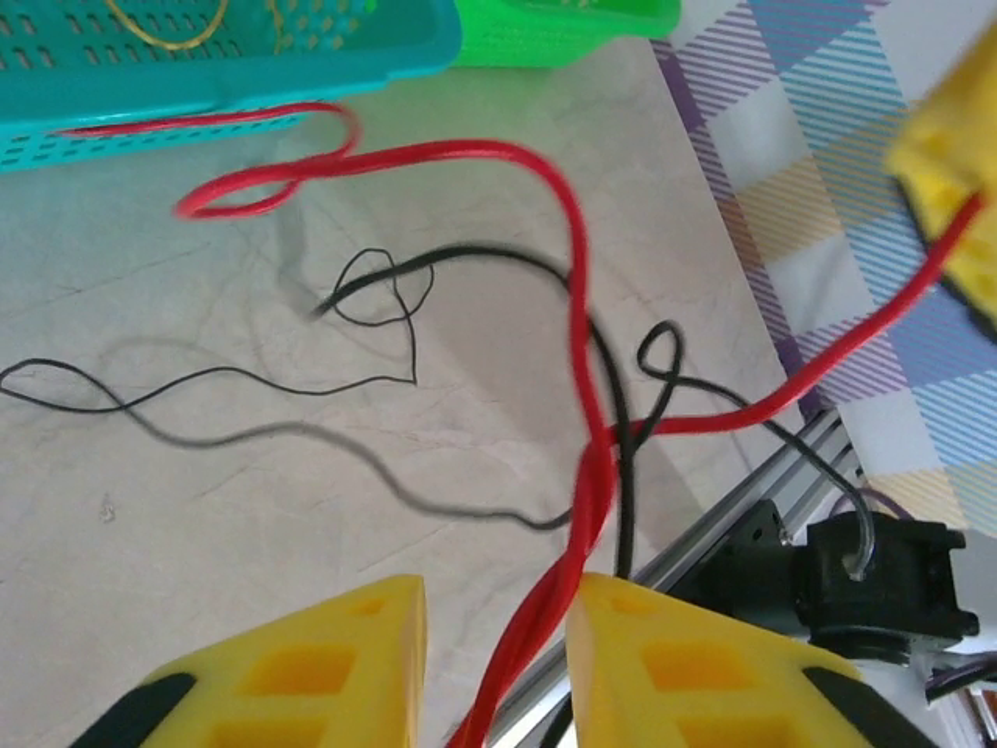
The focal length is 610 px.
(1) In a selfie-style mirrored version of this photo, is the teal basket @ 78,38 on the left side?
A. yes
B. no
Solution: B. no
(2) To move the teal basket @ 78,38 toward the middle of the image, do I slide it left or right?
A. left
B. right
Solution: B. right
